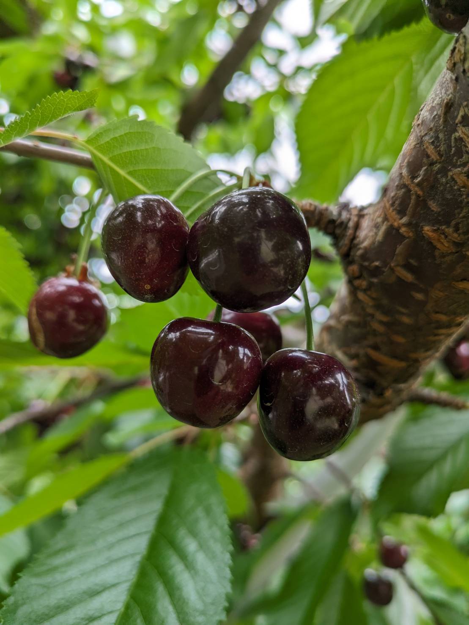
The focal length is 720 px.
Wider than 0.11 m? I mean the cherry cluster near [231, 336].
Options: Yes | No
No
